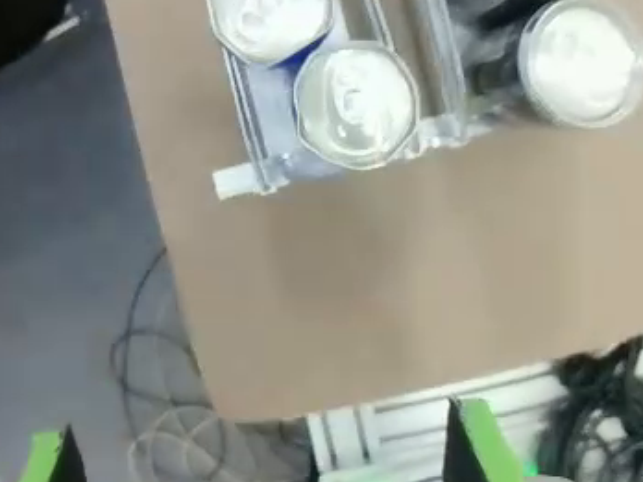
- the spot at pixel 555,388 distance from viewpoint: 0.57 m.
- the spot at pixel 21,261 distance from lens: 1.37 m.
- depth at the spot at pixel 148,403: 1.42 m.
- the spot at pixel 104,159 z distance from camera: 1.34 m.
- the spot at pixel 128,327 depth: 1.39 m.
